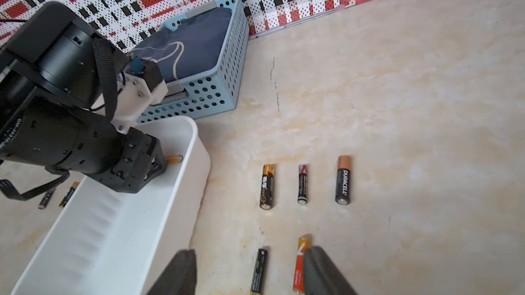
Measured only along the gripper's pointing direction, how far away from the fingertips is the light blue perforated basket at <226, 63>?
34.3 centimetres
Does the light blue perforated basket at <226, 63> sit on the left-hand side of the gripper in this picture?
yes
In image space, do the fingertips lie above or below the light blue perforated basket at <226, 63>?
below
